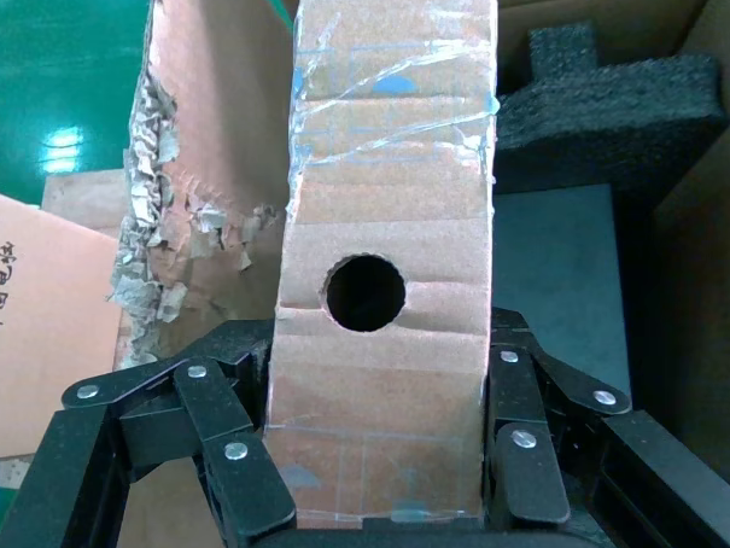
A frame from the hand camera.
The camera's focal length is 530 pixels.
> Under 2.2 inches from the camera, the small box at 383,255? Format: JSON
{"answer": false}
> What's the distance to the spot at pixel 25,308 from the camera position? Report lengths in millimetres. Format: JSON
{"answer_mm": 832}
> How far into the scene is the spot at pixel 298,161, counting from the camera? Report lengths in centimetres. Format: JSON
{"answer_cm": 13.4}
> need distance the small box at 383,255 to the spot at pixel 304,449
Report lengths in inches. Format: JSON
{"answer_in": 2.0}
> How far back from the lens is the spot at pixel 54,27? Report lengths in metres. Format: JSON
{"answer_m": 1.387}
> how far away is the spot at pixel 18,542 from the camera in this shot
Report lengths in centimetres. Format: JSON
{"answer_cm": 7.2}
